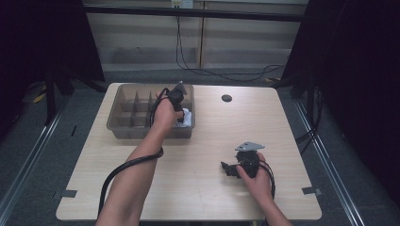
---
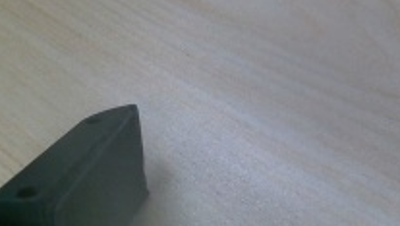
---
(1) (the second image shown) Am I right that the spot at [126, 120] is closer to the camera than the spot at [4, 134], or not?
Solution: Yes
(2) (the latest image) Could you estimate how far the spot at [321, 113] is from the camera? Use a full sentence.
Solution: The spot at [321, 113] lies at roughly 10.6 centimetres from the camera.
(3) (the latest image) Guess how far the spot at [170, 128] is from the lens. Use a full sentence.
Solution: The range from the camera to the spot at [170, 128] is 11.2 centimetres.
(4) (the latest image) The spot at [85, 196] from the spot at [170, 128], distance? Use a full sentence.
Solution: The distance of the spot at [85, 196] from the spot at [170, 128] is about 4.5 centimetres.
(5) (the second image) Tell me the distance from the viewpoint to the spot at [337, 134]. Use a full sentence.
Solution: Seen from the camera, the spot at [337, 134] lies at a depth of 10.3 centimetres.
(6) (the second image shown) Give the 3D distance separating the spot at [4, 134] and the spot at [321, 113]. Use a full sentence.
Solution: The direct distance between the spot at [4, 134] and the spot at [321, 113] works out to 8.2 centimetres.
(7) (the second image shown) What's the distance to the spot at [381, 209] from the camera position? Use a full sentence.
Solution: Measured from the camera, the spot at [381, 209] is 9.3 centimetres away.
